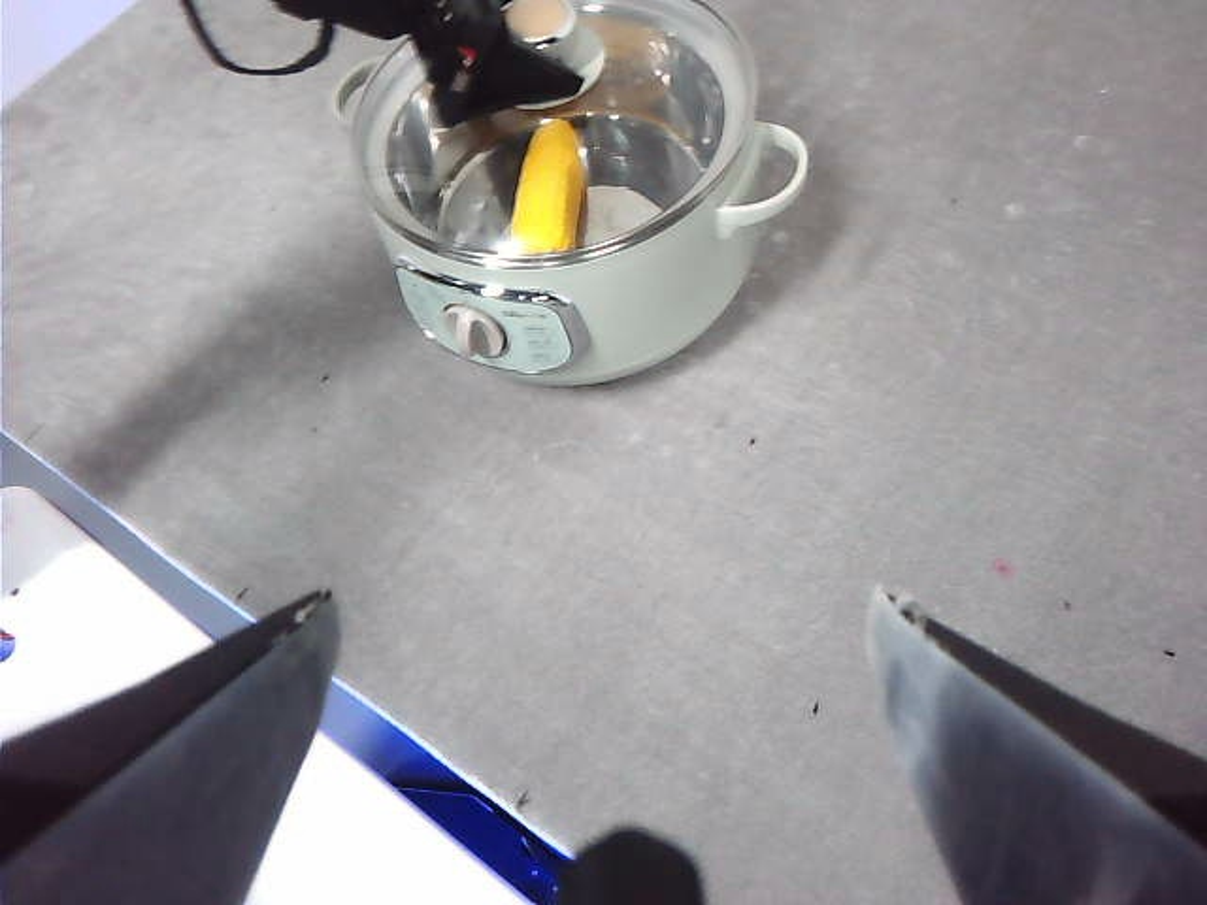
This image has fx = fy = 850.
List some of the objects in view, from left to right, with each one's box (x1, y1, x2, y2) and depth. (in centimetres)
- glass pot lid: [353, 0, 754, 266]; 57.1 cm
- yellow corn toy: [511, 121, 587, 255]; 54.8 cm

